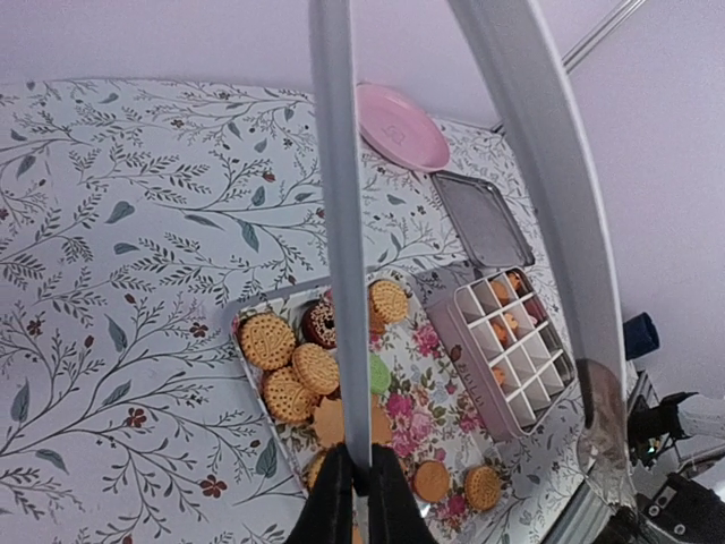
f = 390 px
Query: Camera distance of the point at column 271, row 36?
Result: 44.3 cm
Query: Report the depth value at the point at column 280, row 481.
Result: 26.8 cm
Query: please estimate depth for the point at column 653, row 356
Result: 72.5 cm
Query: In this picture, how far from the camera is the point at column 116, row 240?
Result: 29.2 cm
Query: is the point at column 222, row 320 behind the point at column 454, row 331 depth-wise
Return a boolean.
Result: False
